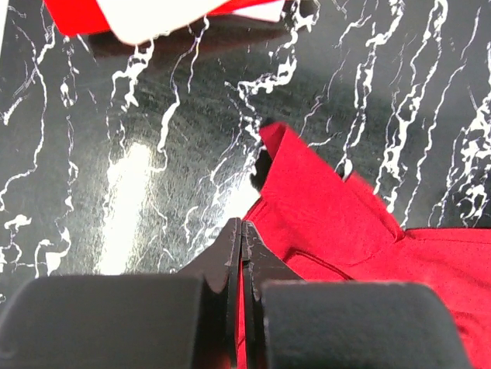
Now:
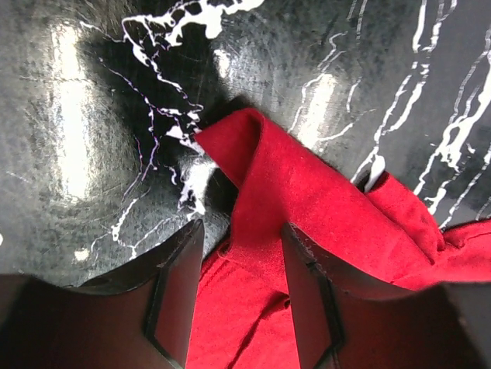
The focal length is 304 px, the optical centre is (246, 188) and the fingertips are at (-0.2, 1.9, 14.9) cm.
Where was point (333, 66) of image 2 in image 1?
[318, 109]
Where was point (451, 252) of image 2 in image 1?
[410, 241]
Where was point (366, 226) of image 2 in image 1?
[344, 197]
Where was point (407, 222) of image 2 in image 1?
[373, 207]
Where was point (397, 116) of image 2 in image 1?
[354, 138]
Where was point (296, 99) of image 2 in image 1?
[302, 121]
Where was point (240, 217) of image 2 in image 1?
[272, 173]
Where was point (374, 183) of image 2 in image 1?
[348, 177]
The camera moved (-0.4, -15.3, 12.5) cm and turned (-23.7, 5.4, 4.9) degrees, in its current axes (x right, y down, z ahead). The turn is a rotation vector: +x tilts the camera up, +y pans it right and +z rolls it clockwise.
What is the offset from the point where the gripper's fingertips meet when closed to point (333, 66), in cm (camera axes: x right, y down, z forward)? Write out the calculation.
In image 1: (318, 109)
Lens distortion: small
With the camera's turn undone = (318, 109) rotated by (23.7, -5.4, -4.9) degrees = (286, -55)
Shift in y = -55 − 66 = -121 px
Pixels from centre = -55 − 188 = -243 px
Depth = (focal length × move down − pixels from centre × move ahead) ÷ shift = (304 × (-15.3) − (-243) × 12.5) ÷ (-121) = (-4651.2 − (-3037.5)) ÷ (-121) = -1613.7 ÷ (-121) = 13.3 cm
Right of the camera = (x − centre x) × depth ÷ focal length = (333 − 246) × 13.3 ÷ 304 = 3.8 cm
Down from the camera = (y − centre y) × depth ÷ focal length = (66 − 188) × 13.3 ÷ 304 = -5.3 cm
From the fingertips = (right, down, depth) − fingertips = (3.8, -5.3, 13.3) − (-0.2, 1.9, 14.9) = (4.0, -7.2, -1.6) cm
Would the fingertips close on that exact spot? no
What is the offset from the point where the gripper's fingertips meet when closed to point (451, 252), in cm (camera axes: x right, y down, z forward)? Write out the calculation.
In image 1: (410, 241)
Lens distortion: small
With the camera's turn undone = (410, 241) rotated by (23.7, -5.4, -4.9) degrees = (376, 101)
Shift in y = 101 − 252 = -151 px
Pixels from centre = 101 − 188 = -87 px
Depth = (focal length × move down − pixels from centre × move ahead) ÷ shift = (304 × (-15.3) − (-87) × 12.5) ÷ (-151) = (-4651.2 − (-1087.5)) ÷ (-151) = -3563.7 ÷ (-151) = 23.6 cm
Right of the camera ≈ 16.2 cm
Down from the camera ≈ 5.1 cm
From the fingertips = (right, down, depth) − fingertips = (16.2, 5.1, 23.6) − (-0.2, 1.9, 14.9) = (16.4, 3.2, 8.7) cm
Would the fingertips close on that exact spot? no
